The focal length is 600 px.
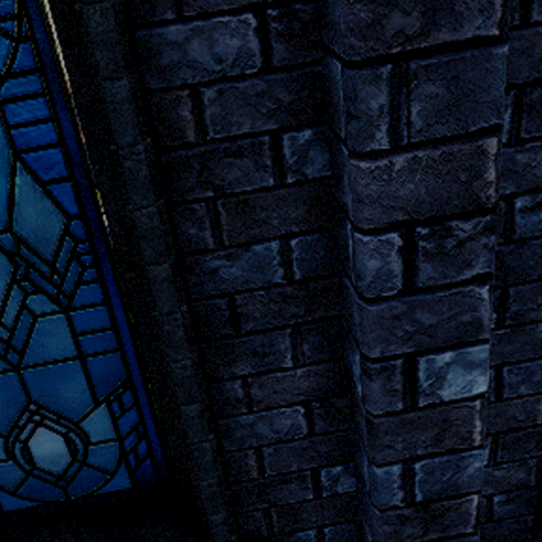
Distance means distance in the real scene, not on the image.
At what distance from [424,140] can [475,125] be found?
0.47 ft

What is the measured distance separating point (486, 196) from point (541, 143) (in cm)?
42

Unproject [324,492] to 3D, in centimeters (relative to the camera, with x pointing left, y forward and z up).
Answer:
(-21, 276, -94)

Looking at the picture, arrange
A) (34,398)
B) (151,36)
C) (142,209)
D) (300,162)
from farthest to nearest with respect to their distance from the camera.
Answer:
(34,398), (300,162), (142,209), (151,36)

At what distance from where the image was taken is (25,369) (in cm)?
244

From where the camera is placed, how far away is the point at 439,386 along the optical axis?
2.15m

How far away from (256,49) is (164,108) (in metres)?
0.32

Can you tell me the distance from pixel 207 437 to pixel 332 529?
937mm

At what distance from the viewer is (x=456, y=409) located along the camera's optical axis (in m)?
2.22

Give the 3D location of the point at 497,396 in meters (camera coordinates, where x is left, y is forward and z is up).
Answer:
(-0.90, 2.62, -0.49)

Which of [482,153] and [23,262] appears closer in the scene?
[482,153]

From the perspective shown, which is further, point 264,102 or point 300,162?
point 300,162

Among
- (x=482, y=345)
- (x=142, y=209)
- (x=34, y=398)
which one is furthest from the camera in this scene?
(x=34, y=398)

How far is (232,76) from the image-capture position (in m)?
1.74

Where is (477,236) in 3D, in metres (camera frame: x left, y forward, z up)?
(-0.60, 1.85, 0.12)

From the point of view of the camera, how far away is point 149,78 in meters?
1.69

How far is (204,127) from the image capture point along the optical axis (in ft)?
5.91

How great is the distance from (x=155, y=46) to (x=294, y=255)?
84cm

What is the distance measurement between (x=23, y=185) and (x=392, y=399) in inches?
58.1

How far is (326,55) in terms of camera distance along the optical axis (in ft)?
5.57

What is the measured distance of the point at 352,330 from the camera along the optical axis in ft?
6.99

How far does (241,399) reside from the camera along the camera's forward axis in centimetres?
240

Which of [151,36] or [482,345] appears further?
[482,345]
